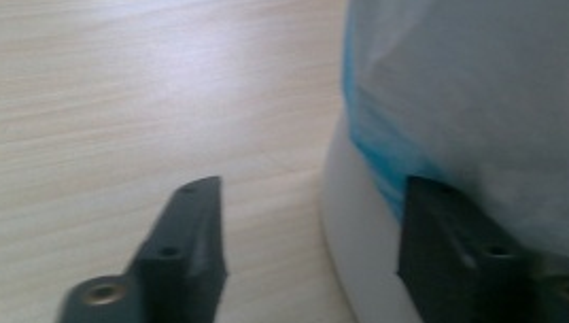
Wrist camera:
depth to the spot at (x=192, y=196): 9.7 cm
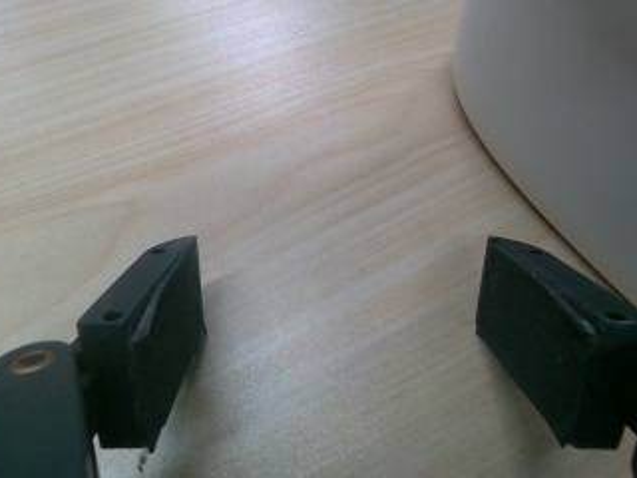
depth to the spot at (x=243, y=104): 15.7 cm
